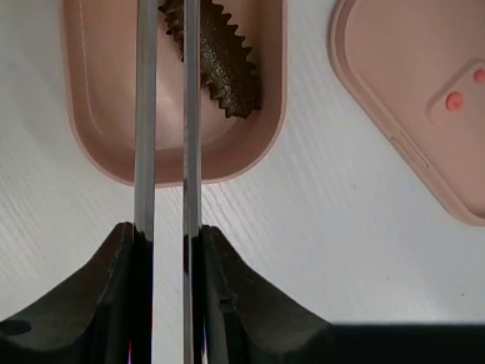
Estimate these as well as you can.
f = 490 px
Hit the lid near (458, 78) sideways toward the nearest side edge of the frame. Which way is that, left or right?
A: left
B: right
B: right
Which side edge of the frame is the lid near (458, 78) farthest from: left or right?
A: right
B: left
B: left
